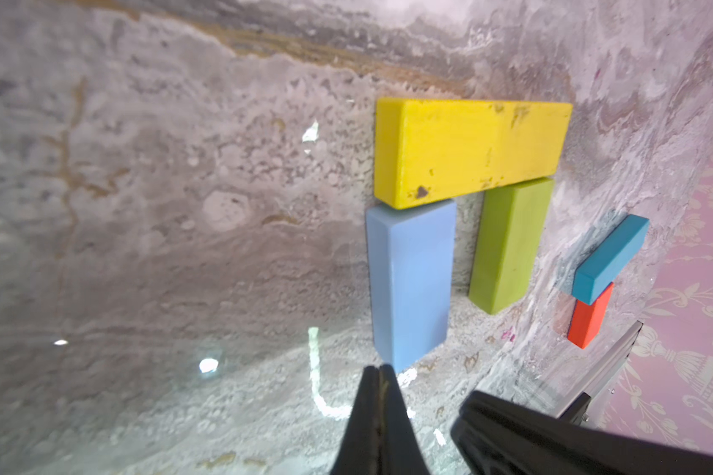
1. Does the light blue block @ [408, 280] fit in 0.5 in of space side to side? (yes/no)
no
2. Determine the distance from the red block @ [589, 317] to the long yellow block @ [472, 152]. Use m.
0.243
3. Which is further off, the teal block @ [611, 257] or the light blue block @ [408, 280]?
teal block
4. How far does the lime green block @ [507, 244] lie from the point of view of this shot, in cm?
12.5
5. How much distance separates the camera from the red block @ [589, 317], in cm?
25.0
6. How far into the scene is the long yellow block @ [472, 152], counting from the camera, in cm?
9.4
